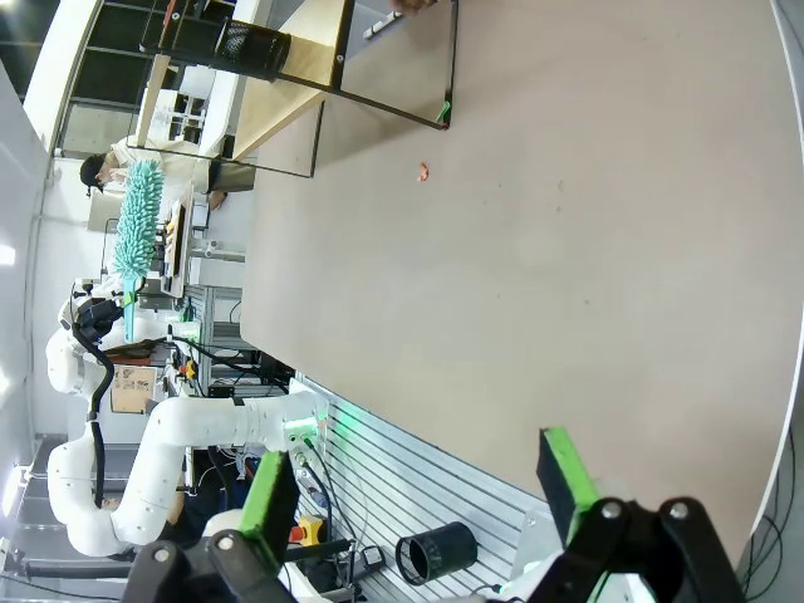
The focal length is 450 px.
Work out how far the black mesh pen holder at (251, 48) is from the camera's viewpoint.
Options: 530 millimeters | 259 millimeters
530 millimeters
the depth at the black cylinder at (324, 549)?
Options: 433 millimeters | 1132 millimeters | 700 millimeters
700 millimeters
